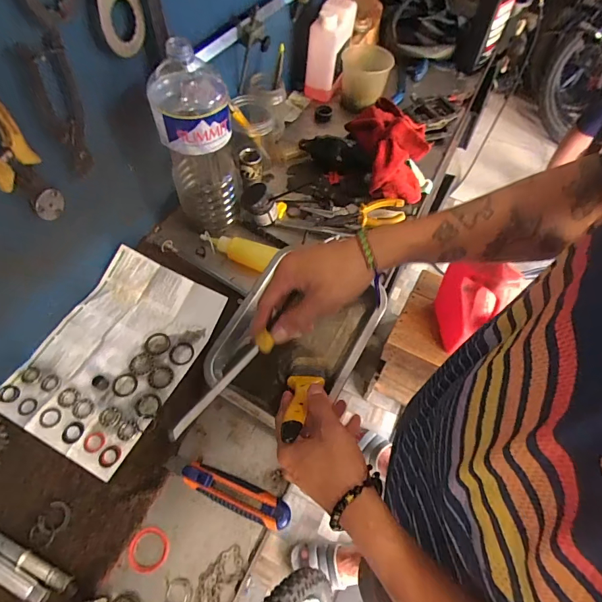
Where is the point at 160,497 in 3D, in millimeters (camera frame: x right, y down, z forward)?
(-175, 245, 473)

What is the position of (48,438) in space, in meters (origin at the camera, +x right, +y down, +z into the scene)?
(-0.335, 0.182, 0.504)

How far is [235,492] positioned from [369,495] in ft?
0.64

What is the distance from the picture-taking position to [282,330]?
391 millimetres

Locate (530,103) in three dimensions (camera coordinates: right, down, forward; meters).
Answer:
(1.377, -1.187, 2.275)

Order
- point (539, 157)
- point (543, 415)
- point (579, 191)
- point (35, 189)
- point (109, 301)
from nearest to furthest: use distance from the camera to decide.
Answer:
point (543, 415), point (579, 191), point (35, 189), point (109, 301), point (539, 157)

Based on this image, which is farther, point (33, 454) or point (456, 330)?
point (456, 330)

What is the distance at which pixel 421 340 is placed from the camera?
1148mm

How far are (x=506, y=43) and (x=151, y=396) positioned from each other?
185.7cm

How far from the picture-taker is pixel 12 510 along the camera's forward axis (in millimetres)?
463

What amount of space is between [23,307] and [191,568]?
52.9 centimetres

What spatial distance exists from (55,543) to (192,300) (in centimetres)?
34.8

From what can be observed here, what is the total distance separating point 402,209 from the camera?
2.334ft

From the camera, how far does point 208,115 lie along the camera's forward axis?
1.603 ft

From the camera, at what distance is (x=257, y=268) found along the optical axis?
2.176 feet

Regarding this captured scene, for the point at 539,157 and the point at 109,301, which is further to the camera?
the point at 539,157

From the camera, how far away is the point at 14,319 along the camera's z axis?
0.68 meters

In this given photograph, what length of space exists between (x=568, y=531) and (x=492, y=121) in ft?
8.16

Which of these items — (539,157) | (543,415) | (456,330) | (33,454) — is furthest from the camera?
(539,157)

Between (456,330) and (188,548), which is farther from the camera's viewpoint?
(456,330)

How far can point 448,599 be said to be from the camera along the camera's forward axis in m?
0.29

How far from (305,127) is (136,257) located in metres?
0.51

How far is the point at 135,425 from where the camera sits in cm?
51.5
